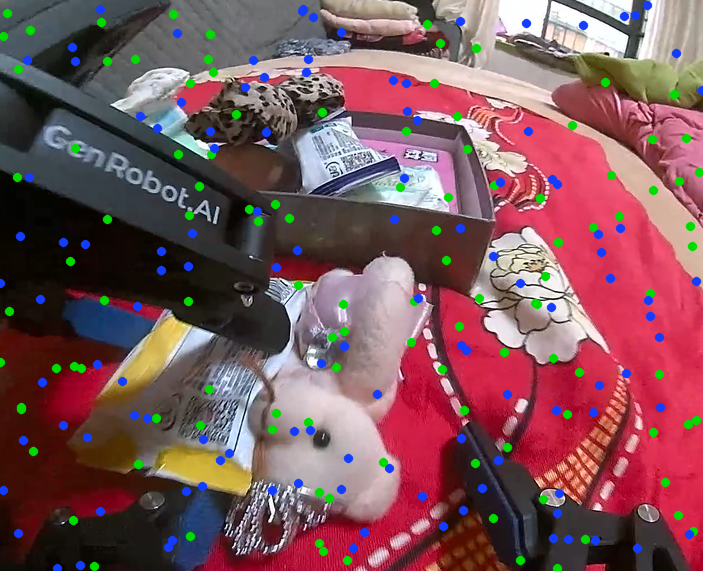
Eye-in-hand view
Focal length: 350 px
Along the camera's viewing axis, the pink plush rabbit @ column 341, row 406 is 10 cm out.
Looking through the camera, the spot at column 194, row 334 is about 13 cm away.
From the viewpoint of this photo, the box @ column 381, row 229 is 16 cm away.
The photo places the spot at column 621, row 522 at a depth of 5 cm.
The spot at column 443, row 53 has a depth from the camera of 189 cm.
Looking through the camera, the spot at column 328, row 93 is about 18 cm away.
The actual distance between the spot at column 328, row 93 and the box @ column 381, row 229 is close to 9 cm.
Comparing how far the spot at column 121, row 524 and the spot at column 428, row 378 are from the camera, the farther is the spot at column 428, row 378.
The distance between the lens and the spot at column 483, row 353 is 14 cm.
